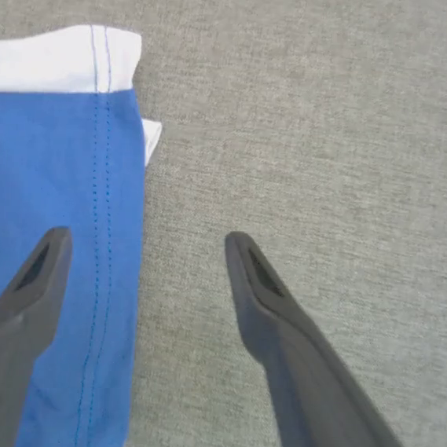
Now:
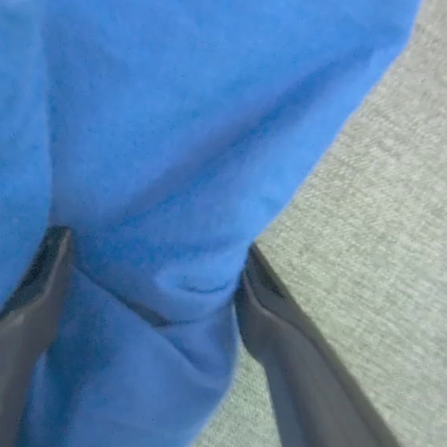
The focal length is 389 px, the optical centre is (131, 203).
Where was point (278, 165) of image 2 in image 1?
[3, 237]
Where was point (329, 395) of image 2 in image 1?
on the gripper
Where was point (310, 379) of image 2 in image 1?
on the gripper
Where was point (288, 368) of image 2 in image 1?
on the gripper
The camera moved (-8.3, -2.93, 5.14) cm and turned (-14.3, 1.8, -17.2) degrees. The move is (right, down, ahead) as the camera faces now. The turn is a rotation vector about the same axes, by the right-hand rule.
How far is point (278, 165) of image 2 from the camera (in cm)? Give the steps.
Same point in image 1: (3, 237)
Lens distortion: small
Without the rotation = (3, 237) rotated by (14.3, -1.8, 17.2) degrees = (-3, 98)
Disparity in x = -3 − 278 = -281 px
Pixels from centre = -3 − 131 = -134 px
Depth = (focal length × move right − pixels from centre × move ahead) / disparity = (389 × (-8.3) − (-134) × 5.14) / (-281) = (-3228.7 − (-688.76)) / (-281) = -2539.94 / (-281) = 9.0 cm
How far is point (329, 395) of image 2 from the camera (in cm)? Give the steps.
Same point in image 1: it moves with the camera, so can't triangulate
Depth by eye ≈ 6.2 cm
